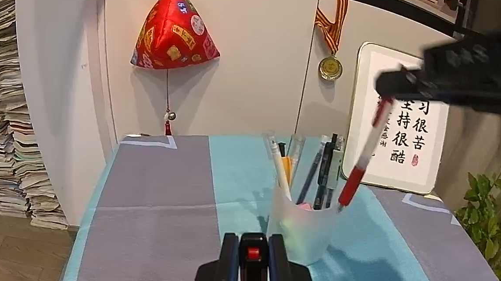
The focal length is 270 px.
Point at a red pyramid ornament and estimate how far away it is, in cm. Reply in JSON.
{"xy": [173, 40], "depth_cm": 43.6}
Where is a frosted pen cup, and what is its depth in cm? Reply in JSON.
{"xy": [307, 231], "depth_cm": 25.2}
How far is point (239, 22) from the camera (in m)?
0.562
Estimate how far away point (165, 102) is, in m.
0.659
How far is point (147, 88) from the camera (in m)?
0.626
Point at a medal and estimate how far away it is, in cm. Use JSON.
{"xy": [329, 67], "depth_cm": 64.7}
